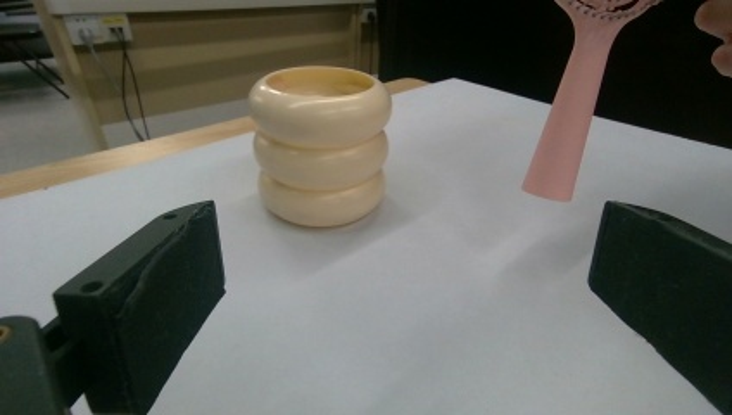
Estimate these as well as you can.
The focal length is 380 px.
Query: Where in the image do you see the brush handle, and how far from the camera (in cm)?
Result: (565,121), 23.0 centimeters
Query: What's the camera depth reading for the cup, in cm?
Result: By my estimate, the cup is 25.0 centimeters from the camera.
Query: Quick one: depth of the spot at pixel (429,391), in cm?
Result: In camera coordinates, the spot at pixel (429,391) has a depth of 18.4 centimeters.
